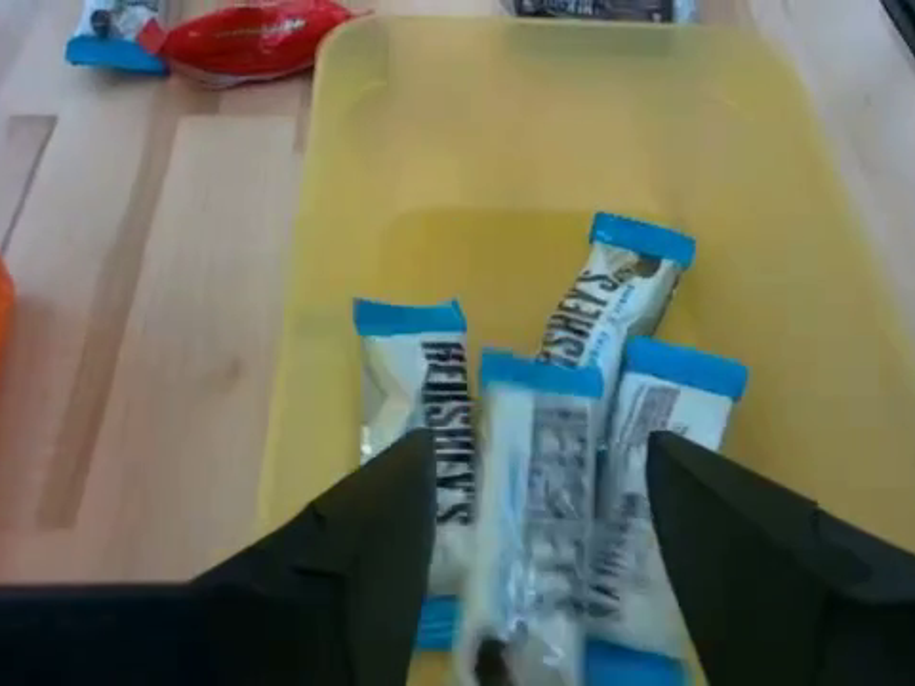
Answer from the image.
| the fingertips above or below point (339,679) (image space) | above |
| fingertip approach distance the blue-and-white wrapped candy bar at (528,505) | 1.4 inches |
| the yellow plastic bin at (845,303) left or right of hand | right |
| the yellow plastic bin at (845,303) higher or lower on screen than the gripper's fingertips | higher |
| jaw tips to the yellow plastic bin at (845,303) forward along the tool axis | 1.6 inches |
